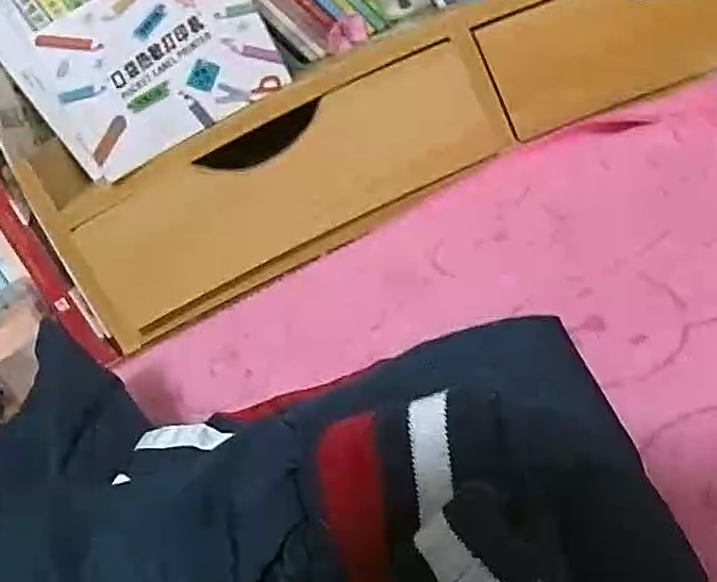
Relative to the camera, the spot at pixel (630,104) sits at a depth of 41.9cm.
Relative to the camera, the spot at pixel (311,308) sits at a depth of 36.8cm.
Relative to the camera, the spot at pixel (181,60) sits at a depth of 40.1cm.
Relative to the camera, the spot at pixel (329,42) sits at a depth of 44.5cm.
